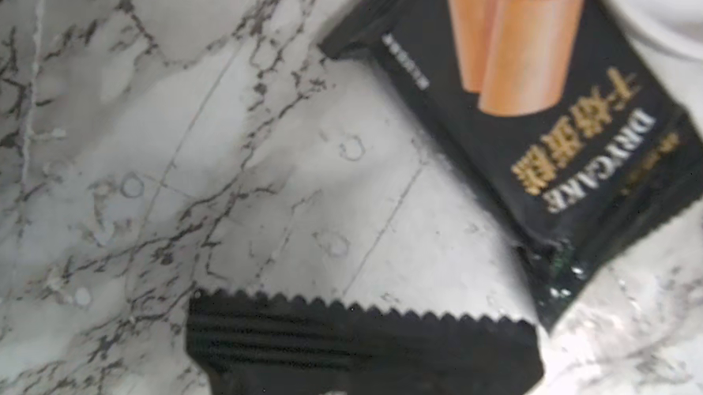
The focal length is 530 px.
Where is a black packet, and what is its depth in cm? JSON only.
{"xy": [503, 51], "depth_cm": 10.4}
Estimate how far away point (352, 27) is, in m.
0.108
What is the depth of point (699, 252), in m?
0.123
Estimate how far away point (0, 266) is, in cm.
12.4
